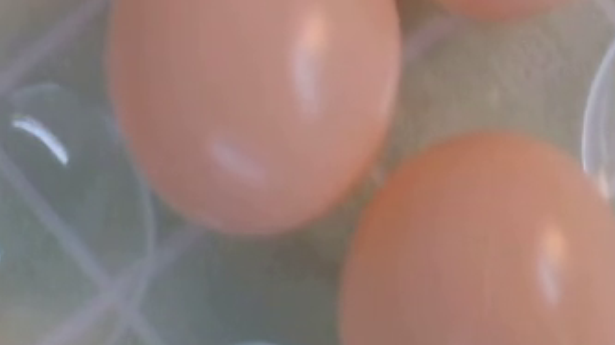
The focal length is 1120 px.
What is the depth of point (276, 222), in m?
0.17
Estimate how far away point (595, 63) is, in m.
0.19
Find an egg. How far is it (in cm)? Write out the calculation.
Pixel: (253, 32)
Endpoints: (112, 28), (398, 78)
Size in pixels = sqrt((398 - 112)^2 + (78 - 28)^2) = 290 px
True size ≈ 4.2 cm
Distance = focal length * true size / size in pixels = 1120 * 4.2 / 290 = 16.2 cm
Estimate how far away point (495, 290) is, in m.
0.15
